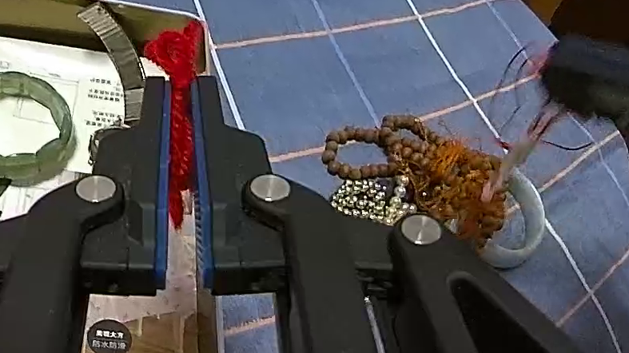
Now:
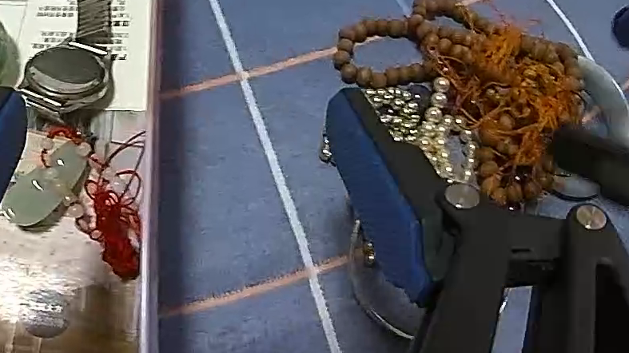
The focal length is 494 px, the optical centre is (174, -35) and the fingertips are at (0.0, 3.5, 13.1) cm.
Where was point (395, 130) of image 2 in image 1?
[369, 211]
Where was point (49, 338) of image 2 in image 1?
out of view
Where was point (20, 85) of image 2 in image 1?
[89, 157]
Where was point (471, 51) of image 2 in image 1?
[426, 157]
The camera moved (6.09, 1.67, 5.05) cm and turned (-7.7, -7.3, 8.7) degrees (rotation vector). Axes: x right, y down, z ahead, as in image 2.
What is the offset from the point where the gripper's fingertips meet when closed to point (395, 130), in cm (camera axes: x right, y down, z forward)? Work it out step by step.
Match in image 1: (369, 211)
Lens distortion: too large to triangulate
Depth ≈ 16.8 cm
Right of the camera ≈ 8.5 cm
Down from the camera ≈ 6.4 cm
Offset = (right, down, depth) - fingertips = (8.5, 6.4, 16.8) - (0.0, 3.5, 13.1) = (8.5, 2.9, 3.7) cm
Between the fingers? no
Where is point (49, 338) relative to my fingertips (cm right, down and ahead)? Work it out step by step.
Match in image 1: out of view, so can't triangulate
Depth ≈ 12.6 cm
Right of the camera ≈ -4.2 cm
Down from the camera ≈ 12.5 cm
Offset = (right, down, depth) - fingertips = (-4.2, 12.5, 12.6) - (0.0, 3.5, 13.1) = (-4.2, 9.0, -0.5) cm
Between the fingers? no
